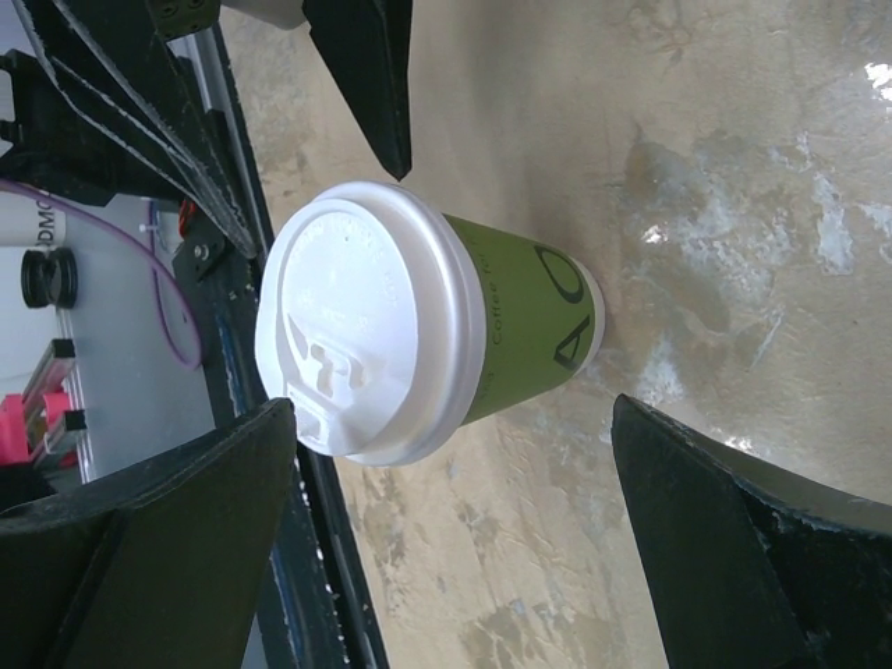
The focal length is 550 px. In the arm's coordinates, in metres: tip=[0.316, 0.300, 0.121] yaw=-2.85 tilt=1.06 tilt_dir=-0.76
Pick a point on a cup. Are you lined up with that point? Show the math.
Cup: at (413, 321)
Where the gripper would land if it went straight down: (451, 408)
Error right in the picture ≈ -0.004 m
Error up in the picture ≈ 0.023 m
Picture right, in the arm's axes = (cos(yaw), sin(yaw)) = (cos(-2.85), sin(-2.85)) = (-0.958, -0.287)
Picture up, in the arm's axes = (-sin(yaw), cos(yaw)) = (0.287, -0.958)
Move = error right × picture right + error up × picture up = -0.004 × (-0.958, -0.287) + 0.023 × (0.287, -0.958) = (0.010, -0.021) m
Target = tip + move = (0.316, 0.300) + (0.010, -0.021) = (0.326, 0.279) m
Distance to move = √(0.010² + (-0.021)²) = 0.023 m
Lined up (within 0.02 m)? 0.023 ≥ 0.02, so no
